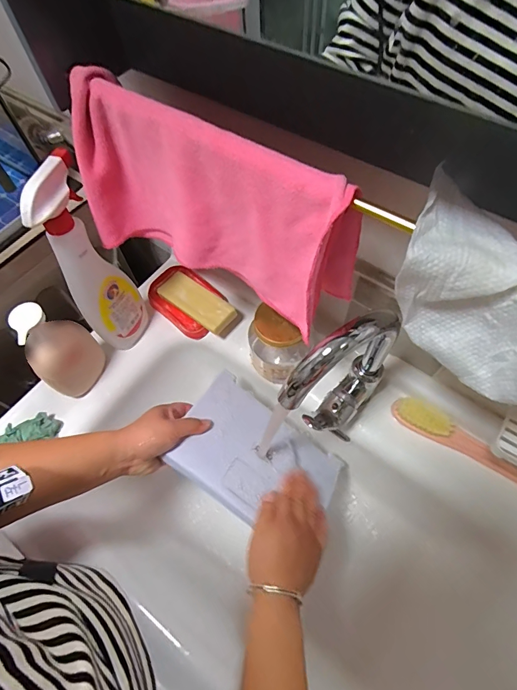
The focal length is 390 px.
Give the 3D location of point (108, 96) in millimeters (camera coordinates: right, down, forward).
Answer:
(-141, -233, 363)

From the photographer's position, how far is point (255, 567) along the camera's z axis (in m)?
0.422

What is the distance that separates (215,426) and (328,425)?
0.490ft

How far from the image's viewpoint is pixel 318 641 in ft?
1.695

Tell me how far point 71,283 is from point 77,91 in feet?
0.691

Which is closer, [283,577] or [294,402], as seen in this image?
[294,402]

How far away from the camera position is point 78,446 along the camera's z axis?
1.326 feet

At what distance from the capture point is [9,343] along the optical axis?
0.616m

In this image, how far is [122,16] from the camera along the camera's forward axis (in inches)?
16.07

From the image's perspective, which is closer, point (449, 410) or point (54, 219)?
point (54, 219)

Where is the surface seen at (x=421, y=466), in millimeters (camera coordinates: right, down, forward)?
(237, 176, 561)

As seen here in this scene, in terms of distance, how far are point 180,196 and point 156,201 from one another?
0.064 m

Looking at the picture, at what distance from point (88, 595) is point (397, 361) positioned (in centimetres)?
46.8

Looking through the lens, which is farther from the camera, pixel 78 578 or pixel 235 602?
pixel 235 602

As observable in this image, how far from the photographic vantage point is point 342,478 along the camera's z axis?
0.639m

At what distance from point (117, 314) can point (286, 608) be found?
419mm

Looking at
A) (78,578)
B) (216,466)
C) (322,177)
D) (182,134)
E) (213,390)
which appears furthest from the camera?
(213,390)

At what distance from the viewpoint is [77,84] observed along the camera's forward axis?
364mm

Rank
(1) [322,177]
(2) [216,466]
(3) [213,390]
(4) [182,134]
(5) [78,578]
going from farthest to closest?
(3) [213,390] > (2) [216,466] > (5) [78,578] > (4) [182,134] > (1) [322,177]

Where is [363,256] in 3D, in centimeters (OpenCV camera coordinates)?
(12.5, -10.5, 46.0)

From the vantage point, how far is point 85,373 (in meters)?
0.550

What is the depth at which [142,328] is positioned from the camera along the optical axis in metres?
0.629

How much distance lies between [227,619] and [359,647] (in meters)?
0.175
